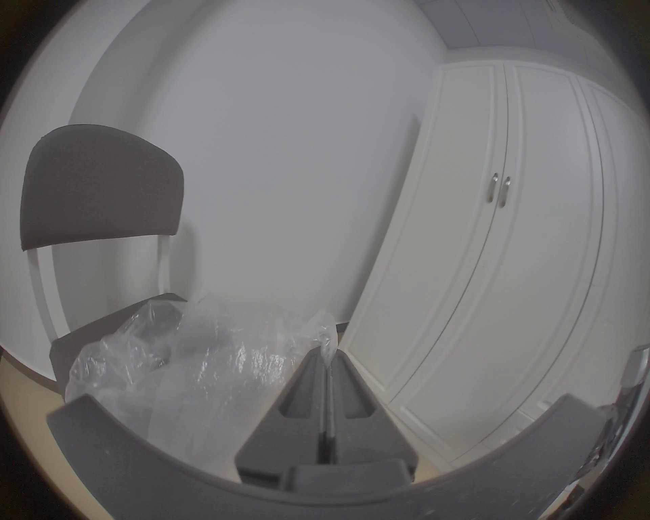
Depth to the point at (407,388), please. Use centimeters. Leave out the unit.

57.8

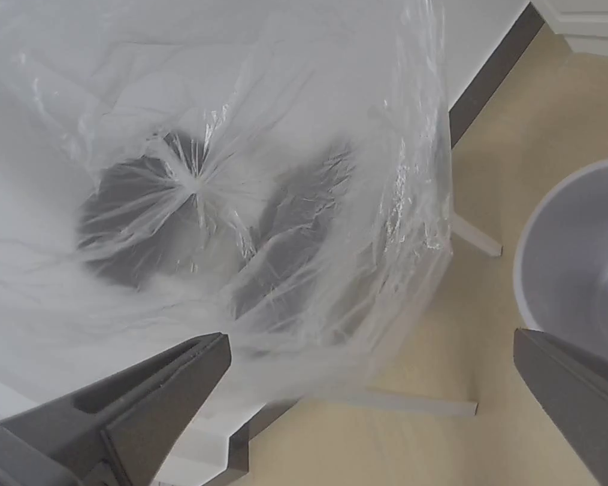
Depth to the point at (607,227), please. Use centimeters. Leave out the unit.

30.2

